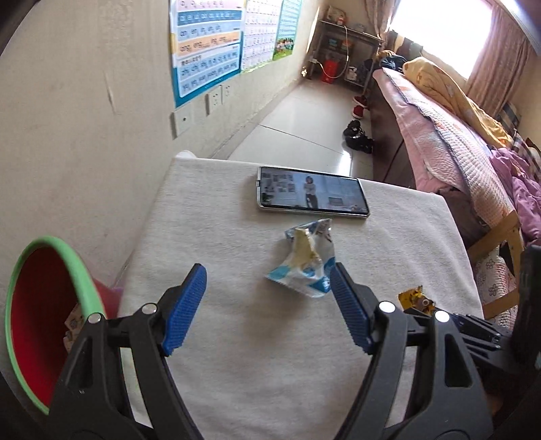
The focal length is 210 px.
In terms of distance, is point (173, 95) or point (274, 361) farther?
point (173, 95)

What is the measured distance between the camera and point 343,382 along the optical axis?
147mm

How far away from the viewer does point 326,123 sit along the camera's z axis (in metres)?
1.313

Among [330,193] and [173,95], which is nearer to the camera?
[330,193]

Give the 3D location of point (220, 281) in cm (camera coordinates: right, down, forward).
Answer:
(-4.9, 7.0, 19.9)

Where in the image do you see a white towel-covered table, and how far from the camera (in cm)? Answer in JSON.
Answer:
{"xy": [237, 338], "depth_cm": 16.9}

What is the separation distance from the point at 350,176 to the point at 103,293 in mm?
1078

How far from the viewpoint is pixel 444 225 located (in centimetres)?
28.9

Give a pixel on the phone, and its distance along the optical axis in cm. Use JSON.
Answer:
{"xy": [311, 193], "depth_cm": 27.4}

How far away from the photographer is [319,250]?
20.0 cm

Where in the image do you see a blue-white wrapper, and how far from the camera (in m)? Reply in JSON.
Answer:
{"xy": [304, 267], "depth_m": 0.189}

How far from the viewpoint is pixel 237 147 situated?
102.3 cm

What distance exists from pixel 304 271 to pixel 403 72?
2.023 m

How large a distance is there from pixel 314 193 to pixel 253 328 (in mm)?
185

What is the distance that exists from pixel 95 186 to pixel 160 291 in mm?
340

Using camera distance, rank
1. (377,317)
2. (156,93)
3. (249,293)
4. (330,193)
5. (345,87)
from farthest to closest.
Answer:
(345,87) > (156,93) > (330,193) > (249,293) > (377,317)

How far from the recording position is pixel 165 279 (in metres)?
0.190

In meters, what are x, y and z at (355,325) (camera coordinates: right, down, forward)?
(0.038, 0.049, 0.075)

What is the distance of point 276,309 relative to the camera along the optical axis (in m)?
0.191

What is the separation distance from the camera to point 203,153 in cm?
76.4
